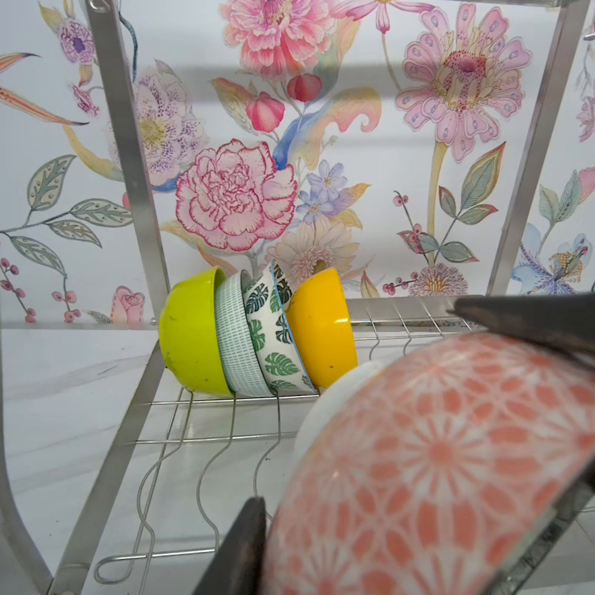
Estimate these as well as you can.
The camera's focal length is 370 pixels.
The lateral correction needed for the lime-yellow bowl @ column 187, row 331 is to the left.
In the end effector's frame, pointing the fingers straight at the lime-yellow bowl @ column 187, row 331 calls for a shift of 10.1 cm left and 5.2 cm down.
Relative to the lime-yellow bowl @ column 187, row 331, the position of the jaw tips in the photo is lower.
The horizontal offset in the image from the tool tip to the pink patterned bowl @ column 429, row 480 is 1.6 cm right.
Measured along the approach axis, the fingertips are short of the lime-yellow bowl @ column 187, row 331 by 18.9 cm.
